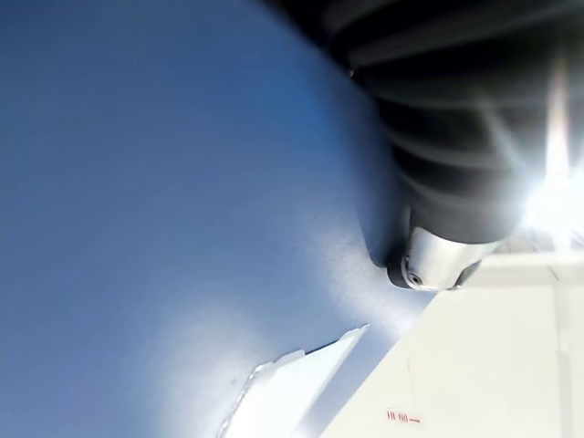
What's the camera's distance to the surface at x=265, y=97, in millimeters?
Roughly 61 millimeters.
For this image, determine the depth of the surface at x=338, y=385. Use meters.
Roughly 0.132 meters.
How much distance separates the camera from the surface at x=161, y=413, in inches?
Roughly 2.9 inches.
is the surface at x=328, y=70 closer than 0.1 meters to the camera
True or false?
True.
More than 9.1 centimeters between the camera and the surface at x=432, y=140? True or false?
False.
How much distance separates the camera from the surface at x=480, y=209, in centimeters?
Roughly 8.3 centimeters.
